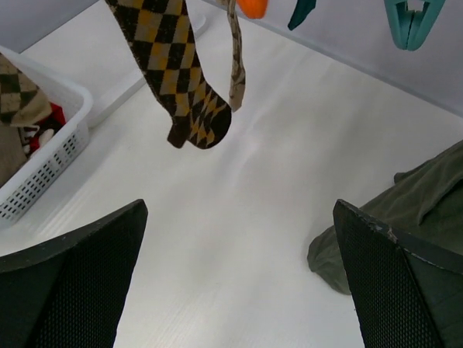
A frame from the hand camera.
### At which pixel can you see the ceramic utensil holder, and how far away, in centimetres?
Ceramic utensil holder not visible

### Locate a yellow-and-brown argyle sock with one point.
(181, 68)

